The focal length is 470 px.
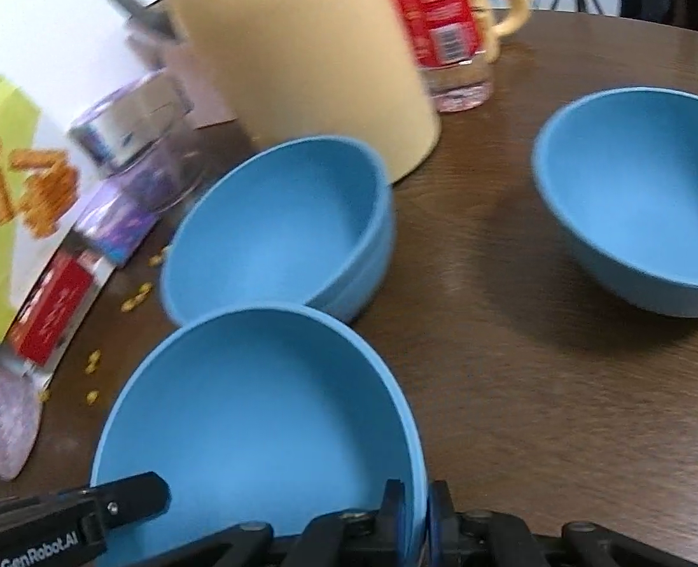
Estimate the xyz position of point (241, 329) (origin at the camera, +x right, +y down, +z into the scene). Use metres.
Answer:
(-0.042, 0.017, 0.183)

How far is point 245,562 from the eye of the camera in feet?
0.23

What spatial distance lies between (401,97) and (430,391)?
205 millimetres

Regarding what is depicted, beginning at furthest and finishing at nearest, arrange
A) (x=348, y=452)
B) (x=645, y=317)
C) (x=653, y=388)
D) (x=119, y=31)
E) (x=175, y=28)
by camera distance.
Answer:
1. (x=119, y=31)
2. (x=175, y=28)
3. (x=645, y=317)
4. (x=653, y=388)
5. (x=348, y=452)

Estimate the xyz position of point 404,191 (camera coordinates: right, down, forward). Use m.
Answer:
(0.039, -0.069, 0.348)

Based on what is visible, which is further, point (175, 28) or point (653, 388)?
point (175, 28)

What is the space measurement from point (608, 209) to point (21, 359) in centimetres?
57.2

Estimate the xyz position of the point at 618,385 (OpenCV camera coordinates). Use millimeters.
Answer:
(138, 48, 210)

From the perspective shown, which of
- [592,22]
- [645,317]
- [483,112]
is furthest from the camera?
[592,22]

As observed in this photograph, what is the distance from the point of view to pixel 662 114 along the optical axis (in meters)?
0.23

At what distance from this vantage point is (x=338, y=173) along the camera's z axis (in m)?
0.31

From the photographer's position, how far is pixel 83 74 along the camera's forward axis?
46.2cm

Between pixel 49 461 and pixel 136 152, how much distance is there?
0.971 ft

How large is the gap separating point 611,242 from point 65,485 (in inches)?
17.94

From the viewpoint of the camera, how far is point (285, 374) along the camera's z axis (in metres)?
0.19

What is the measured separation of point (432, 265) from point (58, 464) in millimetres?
363

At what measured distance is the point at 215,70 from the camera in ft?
0.95

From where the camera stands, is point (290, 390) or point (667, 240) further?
point (667, 240)

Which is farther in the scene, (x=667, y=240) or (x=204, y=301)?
(x=204, y=301)

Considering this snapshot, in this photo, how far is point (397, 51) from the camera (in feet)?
0.98

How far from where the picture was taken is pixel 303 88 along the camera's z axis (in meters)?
0.29

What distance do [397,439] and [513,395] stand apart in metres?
0.11

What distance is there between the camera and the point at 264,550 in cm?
8.0
